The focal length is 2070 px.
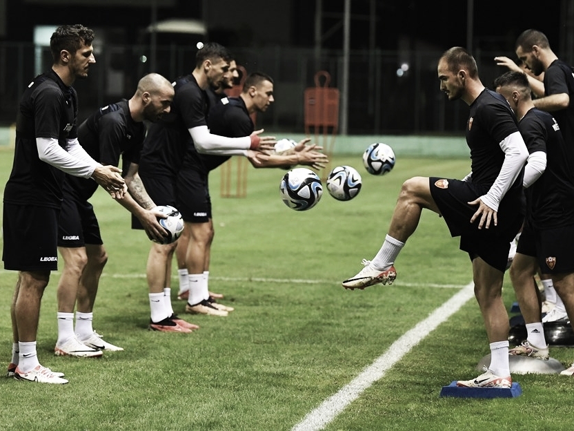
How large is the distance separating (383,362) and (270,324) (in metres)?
3.38

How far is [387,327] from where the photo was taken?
64.1ft

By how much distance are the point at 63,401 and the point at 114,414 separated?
2.22 feet

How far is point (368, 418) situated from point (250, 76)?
975 cm

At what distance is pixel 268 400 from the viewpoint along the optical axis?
46.7ft

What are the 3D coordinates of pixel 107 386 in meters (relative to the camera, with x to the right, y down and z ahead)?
(-1.30, 1.24, 14.99)

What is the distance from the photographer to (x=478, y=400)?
46.8 ft

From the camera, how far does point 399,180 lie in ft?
186

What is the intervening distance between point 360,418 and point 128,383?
2408 mm

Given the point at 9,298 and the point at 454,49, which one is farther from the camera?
the point at 9,298

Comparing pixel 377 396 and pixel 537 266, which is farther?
pixel 537 266

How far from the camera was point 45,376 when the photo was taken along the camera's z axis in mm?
15160

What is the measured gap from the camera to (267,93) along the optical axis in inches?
881

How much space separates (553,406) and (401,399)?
109cm

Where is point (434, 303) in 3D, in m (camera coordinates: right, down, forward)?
(1.58, 0.94, 22.15)

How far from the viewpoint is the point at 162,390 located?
48.4 feet

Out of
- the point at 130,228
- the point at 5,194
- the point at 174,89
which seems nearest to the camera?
the point at 5,194

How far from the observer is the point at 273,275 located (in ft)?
85.5

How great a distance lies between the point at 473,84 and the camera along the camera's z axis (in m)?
14.3

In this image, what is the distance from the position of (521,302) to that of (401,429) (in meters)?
4.38

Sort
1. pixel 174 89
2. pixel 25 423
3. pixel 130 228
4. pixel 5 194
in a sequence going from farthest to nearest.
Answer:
pixel 130 228 → pixel 174 89 → pixel 5 194 → pixel 25 423

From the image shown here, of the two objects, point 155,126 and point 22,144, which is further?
point 155,126

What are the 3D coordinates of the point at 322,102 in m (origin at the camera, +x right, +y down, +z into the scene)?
(1.29, -4.08, 74.93)
